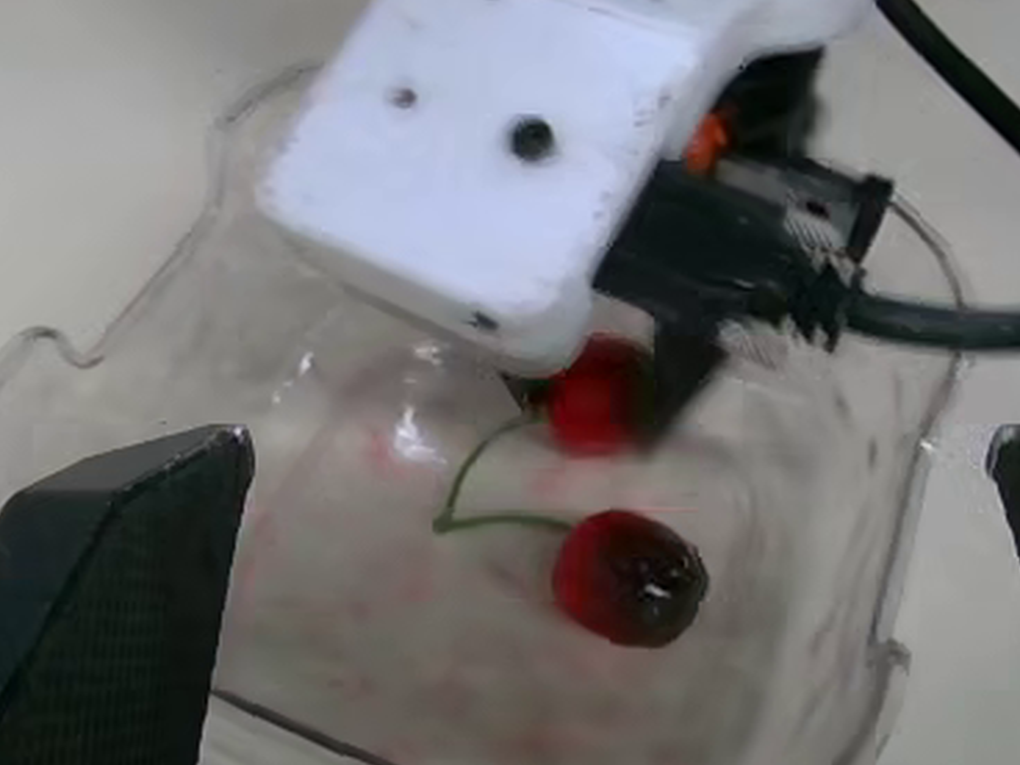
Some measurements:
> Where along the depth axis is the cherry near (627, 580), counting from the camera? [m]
roughly 0.231 m
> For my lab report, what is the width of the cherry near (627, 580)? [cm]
roughly 3.2 cm
